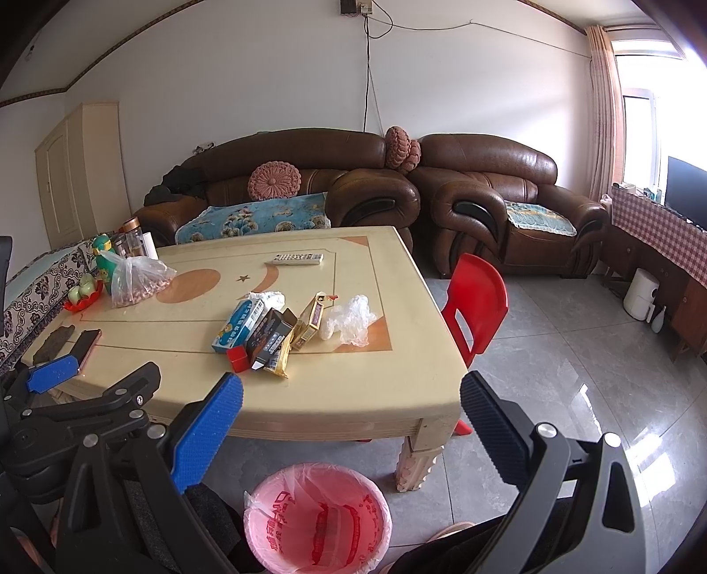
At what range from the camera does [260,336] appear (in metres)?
0.401

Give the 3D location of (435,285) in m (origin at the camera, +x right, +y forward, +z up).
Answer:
(0.489, 1.509, 0.076)

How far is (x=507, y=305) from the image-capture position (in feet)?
1.709

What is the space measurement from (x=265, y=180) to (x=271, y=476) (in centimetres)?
170.6

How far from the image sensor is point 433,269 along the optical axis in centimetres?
164.5

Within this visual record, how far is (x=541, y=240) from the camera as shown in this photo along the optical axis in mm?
1324

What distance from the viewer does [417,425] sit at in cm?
39.8

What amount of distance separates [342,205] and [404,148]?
804 mm

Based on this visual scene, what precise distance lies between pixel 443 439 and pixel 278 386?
1.012ft

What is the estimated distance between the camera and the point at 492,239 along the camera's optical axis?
1416mm

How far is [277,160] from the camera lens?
66.68 inches

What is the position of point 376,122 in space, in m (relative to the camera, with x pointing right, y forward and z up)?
(0.209, 1.805, 1.387)

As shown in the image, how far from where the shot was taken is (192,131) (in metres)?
1.741

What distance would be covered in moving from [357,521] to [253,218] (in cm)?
143.8

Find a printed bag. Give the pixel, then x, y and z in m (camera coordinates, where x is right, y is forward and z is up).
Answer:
[318,517], at (-0.079, 0.521, -0.557)

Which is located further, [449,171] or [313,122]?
[313,122]

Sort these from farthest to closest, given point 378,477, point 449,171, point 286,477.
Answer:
1. point 449,171
2. point 378,477
3. point 286,477

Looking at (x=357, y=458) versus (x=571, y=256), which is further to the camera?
(x=571, y=256)
